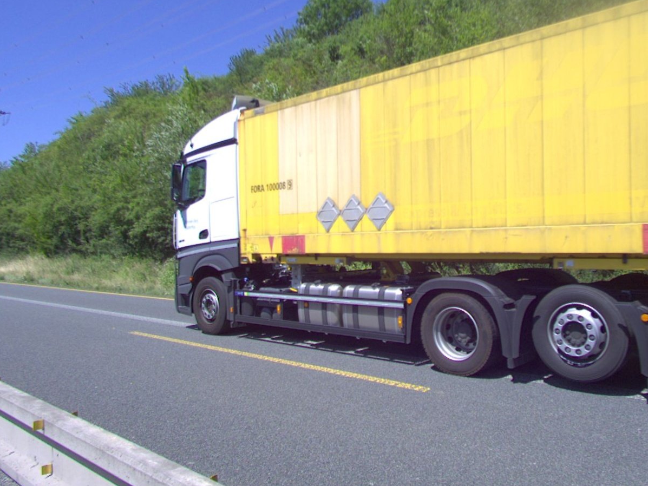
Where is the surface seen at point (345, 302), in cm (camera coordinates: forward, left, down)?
(713, -29, 77)

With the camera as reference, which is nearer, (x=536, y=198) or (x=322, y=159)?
(x=536, y=198)

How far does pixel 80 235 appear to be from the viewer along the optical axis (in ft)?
102

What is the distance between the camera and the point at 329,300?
7319 millimetres

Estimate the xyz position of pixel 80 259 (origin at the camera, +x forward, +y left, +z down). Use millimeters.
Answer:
(31096, 13410, 901)

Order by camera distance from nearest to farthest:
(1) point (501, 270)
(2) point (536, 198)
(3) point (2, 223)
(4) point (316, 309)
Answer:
(2) point (536, 198) < (1) point (501, 270) < (4) point (316, 309) < (3) point (2, 223)

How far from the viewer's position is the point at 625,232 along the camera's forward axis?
15.2 ft

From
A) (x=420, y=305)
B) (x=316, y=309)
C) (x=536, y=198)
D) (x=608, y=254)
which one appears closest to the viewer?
(x=608, y=254)

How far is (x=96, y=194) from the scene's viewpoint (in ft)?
102

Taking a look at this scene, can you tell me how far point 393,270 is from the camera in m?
7.64

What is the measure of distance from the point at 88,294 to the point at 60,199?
40.2ft

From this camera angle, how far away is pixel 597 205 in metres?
4.80

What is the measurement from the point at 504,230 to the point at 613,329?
1.39 metres

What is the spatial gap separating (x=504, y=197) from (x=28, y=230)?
119ft

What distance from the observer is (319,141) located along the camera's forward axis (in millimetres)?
7343

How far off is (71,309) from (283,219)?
940 cm

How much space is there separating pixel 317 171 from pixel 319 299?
1707 millimetres

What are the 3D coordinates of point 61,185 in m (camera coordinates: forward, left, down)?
(34.63, 16.07, -3.42)

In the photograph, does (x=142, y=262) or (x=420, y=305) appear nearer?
(x=420, y=305)

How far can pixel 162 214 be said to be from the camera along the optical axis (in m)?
24.0

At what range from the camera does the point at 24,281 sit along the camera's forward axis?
90.6 ft

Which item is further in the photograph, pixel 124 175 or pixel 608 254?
pixel 124 175

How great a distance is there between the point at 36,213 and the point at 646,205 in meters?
35.9
